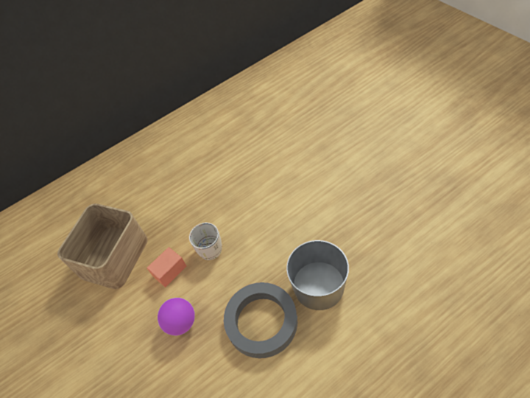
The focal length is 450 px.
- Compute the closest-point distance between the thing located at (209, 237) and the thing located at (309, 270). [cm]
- 13.1 cm
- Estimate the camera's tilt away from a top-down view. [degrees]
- 36°
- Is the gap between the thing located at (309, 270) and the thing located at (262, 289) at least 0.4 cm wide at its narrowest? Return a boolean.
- true
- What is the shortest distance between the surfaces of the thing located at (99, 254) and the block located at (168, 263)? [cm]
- 4.2 cm
